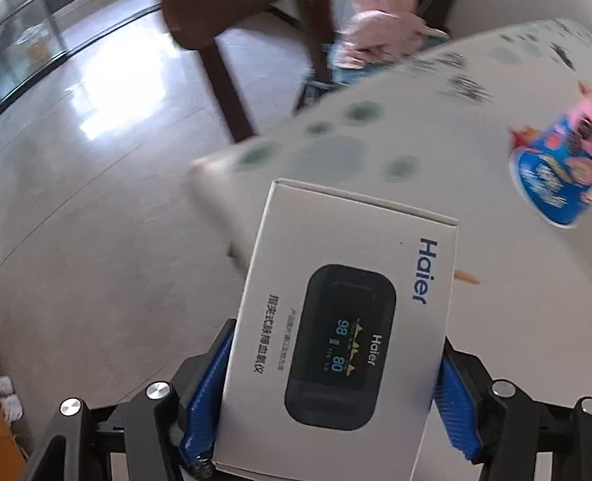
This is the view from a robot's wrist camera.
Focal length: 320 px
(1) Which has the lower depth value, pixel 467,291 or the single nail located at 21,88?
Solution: can't see any single nail
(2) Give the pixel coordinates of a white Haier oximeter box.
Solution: 341,331
